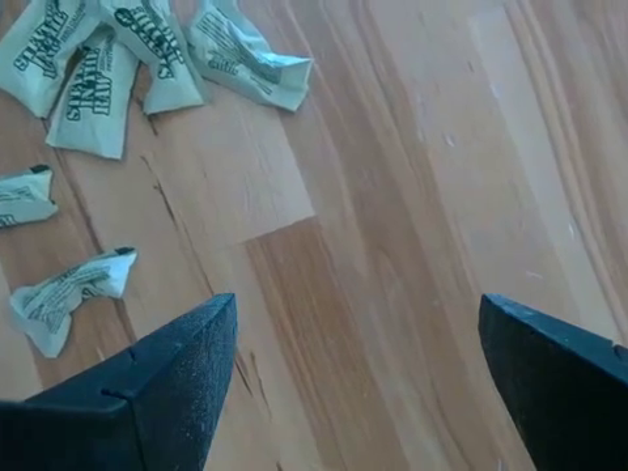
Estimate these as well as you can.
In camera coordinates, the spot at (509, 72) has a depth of 17.6 cm.
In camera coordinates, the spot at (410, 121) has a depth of 17.7 cm.
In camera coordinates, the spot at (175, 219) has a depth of 17.8 cm.
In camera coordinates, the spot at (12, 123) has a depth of 18.1 cm.
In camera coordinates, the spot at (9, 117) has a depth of 18.1 cm.
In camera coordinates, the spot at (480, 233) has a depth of 17.4 cm.
